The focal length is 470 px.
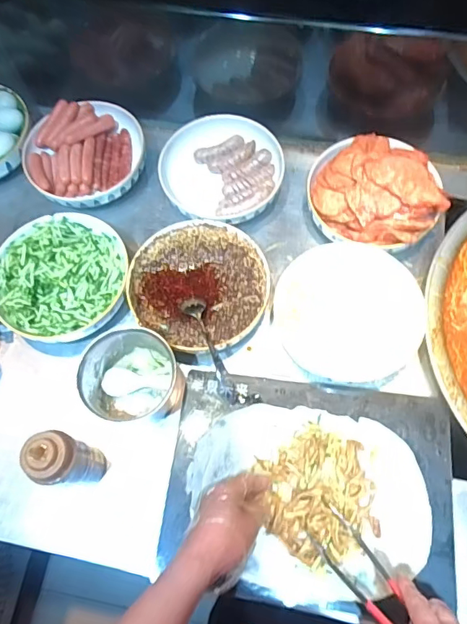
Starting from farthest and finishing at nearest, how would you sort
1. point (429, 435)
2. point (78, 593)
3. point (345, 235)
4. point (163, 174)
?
1. point (78, 593)
2. point (163, 174)
3. point (345, 235)
4. point (429, 435)

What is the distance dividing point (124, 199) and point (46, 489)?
0.515 m

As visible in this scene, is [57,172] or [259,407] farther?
[57,172]

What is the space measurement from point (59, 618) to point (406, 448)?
126.4cm

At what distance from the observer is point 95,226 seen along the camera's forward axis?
833mm

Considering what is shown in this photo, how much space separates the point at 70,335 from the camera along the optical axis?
0.740m

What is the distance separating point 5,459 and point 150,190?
1.734 ft

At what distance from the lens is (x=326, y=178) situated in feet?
2.606

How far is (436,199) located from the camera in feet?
2.510

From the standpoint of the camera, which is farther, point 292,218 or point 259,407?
point 292,218

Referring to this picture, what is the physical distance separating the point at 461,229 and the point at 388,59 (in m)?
0.338

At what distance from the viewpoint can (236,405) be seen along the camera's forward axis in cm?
72.5

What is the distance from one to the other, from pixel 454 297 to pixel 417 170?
212 mm

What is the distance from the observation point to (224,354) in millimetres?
775

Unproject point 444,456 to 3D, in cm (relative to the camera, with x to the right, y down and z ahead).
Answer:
(30.3, 20.7, 68.0)

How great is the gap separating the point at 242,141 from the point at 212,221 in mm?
197

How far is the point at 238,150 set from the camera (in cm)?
88.8

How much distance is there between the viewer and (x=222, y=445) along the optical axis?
0.701 m

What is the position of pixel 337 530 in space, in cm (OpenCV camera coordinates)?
(13.7, 28.8, 62.4)

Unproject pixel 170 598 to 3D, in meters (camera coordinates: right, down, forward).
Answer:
(-0.061, 0.274, 0.453)

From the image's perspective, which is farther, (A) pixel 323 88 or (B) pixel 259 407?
(A) pixel 323 88

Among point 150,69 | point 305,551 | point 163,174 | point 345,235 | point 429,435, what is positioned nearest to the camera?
point 305,551

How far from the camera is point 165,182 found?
87.1 cm
